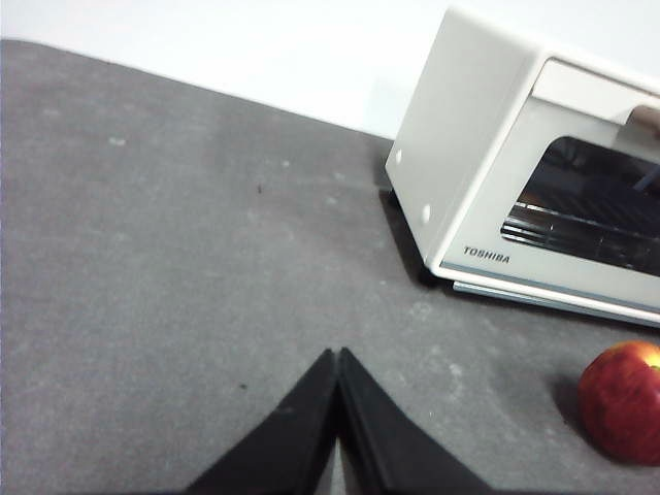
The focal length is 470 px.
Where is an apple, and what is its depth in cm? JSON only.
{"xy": [625, 400], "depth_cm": 28.5}
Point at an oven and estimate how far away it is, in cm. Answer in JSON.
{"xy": [535, 164], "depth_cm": 33.2}
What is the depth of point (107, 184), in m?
0.395
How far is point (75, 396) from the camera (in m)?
0.228
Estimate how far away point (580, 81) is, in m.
0.300
